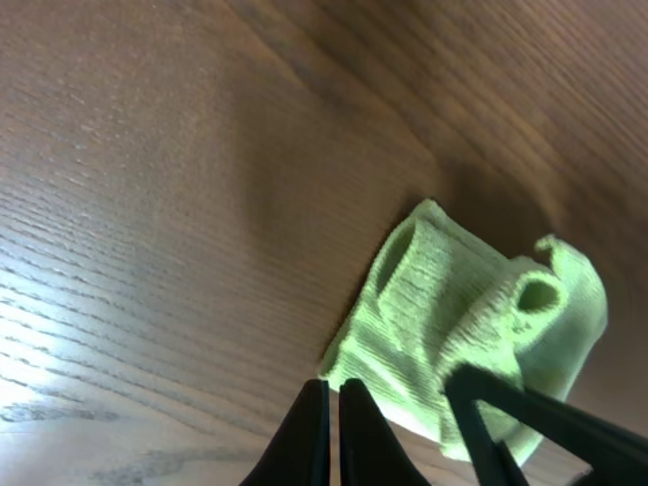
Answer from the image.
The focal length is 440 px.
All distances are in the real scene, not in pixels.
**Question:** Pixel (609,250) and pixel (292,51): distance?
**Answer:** Looks like 0.254 m.

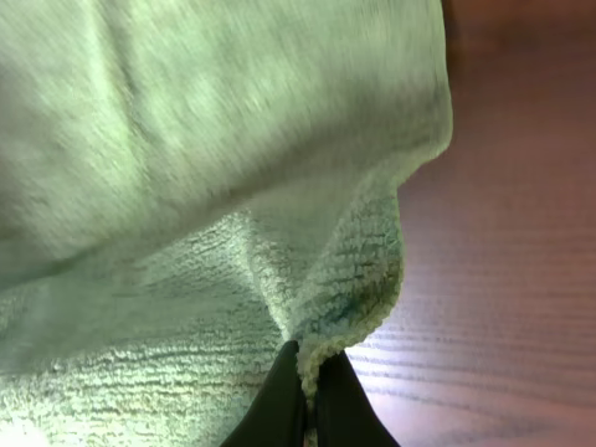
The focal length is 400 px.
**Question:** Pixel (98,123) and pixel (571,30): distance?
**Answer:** Looks like 0.217 m.

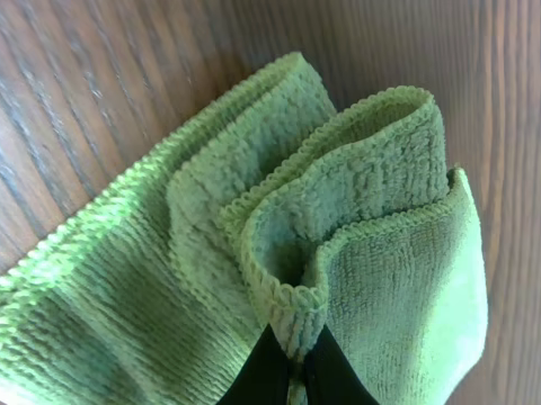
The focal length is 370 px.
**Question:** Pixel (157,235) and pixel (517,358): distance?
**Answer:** Looks like 0.298 m.

